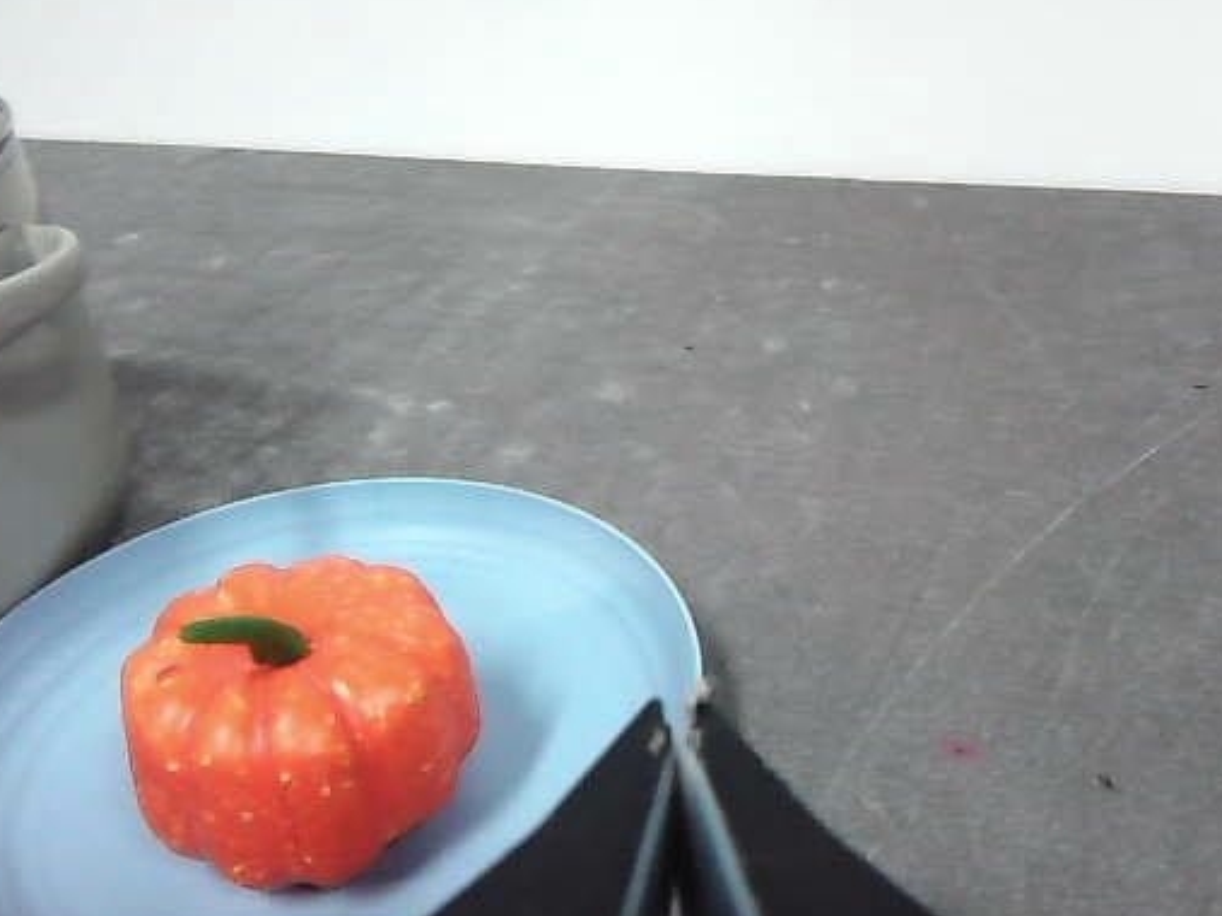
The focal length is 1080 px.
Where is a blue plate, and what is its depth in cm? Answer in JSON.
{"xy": [538, 579], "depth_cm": 34.7}
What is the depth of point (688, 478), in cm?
41.4
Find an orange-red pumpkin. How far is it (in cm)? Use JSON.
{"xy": [300, 719], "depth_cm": 23.2}
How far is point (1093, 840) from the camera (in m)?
0.27
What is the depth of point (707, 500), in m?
0.40
